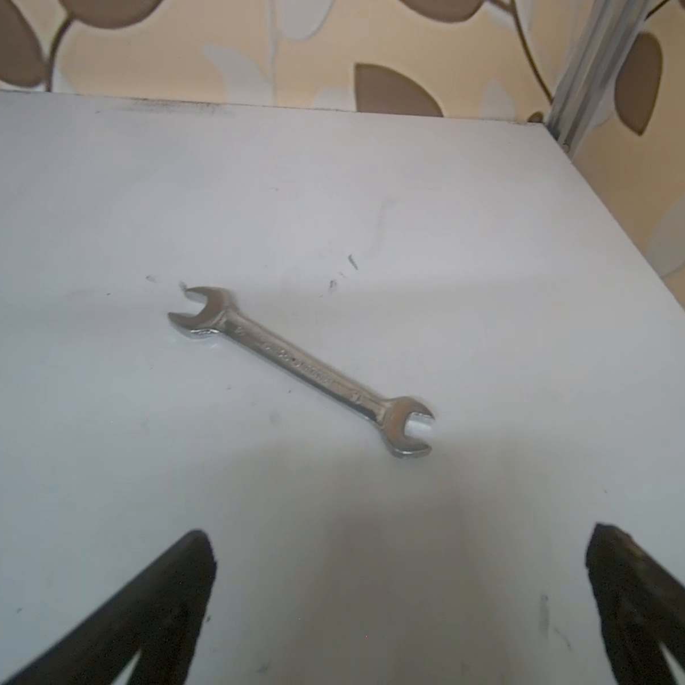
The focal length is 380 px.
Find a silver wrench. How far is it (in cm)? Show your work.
Pixel: (301, 367)
Opposite edges: (201, 309), (411, 429)
Span in the image = √((411 - 201)² + (429 - 309)²) = 242 px
Actual span ≈ 12.1 cm
Distance from the camera = focal length × actual span / span in the image = 380 × 12.1 / 242 = 19.0 cm
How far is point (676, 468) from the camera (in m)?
0.195
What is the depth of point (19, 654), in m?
0.121
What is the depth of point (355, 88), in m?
0.373
